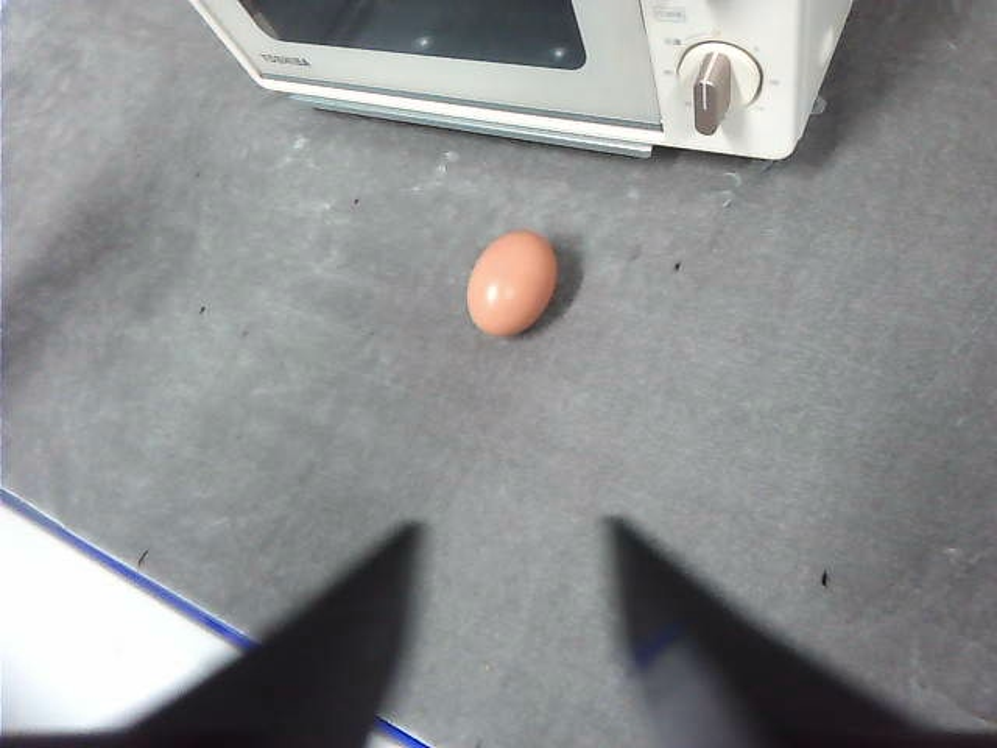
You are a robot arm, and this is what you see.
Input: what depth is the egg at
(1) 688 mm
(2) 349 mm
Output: 2
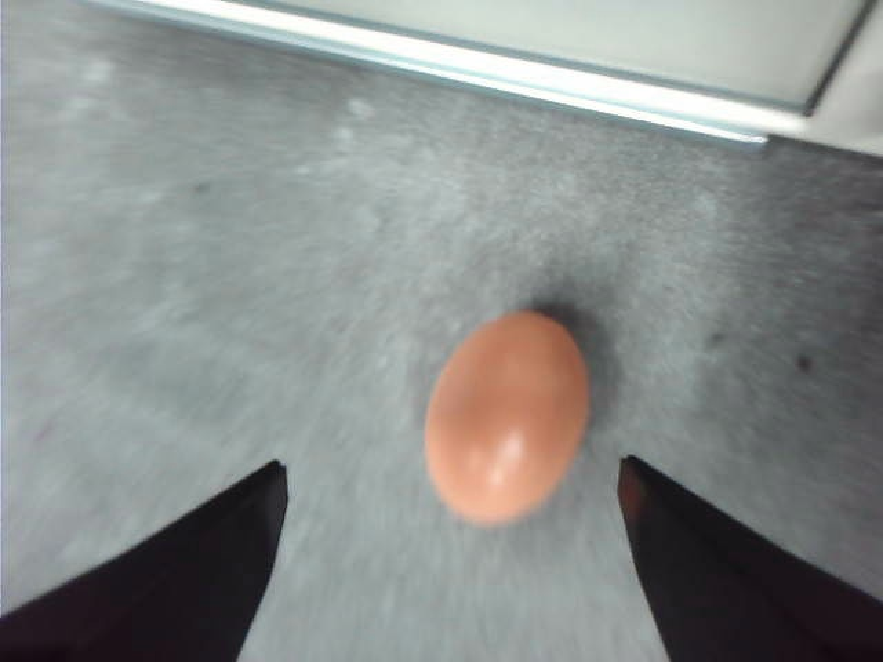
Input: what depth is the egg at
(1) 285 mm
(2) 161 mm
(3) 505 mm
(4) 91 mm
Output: 2
